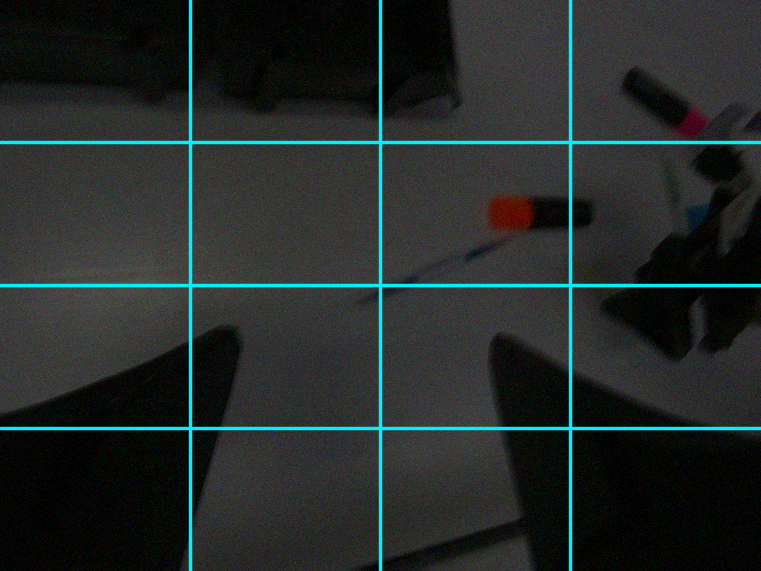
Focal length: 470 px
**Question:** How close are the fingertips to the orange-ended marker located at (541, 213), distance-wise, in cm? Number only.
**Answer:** 29.4

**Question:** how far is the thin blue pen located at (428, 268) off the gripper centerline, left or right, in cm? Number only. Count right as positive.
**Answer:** 4.3

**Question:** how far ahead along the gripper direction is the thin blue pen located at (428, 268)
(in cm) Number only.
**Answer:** 16.7

